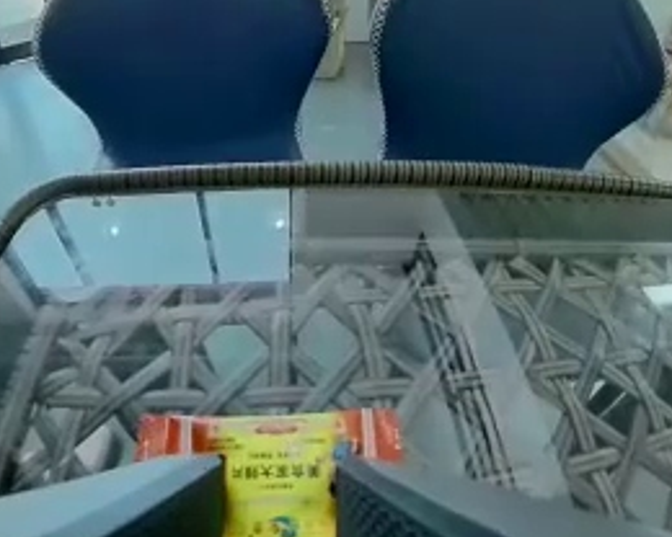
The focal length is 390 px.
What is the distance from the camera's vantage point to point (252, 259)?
0.176 meters

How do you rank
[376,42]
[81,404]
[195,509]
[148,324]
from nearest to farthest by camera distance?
1. [195,509]
2. [81,404]
3. [148,324]
4. [376,42]

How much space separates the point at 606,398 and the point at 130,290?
0.211m

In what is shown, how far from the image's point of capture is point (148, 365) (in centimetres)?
13.8

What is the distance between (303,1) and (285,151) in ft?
0.768

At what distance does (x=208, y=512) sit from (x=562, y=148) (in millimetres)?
701

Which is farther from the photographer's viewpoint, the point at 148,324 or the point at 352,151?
the point at 352,151

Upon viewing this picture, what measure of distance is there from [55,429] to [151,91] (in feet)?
1.907

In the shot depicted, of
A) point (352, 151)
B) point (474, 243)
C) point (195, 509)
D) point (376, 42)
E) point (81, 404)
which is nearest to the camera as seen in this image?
point (195, 509)

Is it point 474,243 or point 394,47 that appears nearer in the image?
point 474,243

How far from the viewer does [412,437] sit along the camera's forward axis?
13.1cm

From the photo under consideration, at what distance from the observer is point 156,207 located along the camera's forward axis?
7.46 inches

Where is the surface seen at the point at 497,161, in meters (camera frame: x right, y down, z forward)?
(0.269, -0.176, 0.622)

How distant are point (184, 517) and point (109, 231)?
0.149m

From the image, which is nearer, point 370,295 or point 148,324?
point 148,324

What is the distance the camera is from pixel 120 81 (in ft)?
1.709

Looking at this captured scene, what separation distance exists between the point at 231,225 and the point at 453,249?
0.111m

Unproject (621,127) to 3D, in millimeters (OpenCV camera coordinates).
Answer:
(471, -227, 556)

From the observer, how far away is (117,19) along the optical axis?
45.8 centimetres

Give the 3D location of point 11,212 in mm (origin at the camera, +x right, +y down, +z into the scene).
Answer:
(-177, -32, 171)

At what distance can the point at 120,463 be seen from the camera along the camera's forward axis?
11.2 cm

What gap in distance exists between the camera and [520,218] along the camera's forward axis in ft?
0.695

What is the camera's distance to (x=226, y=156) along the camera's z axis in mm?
616
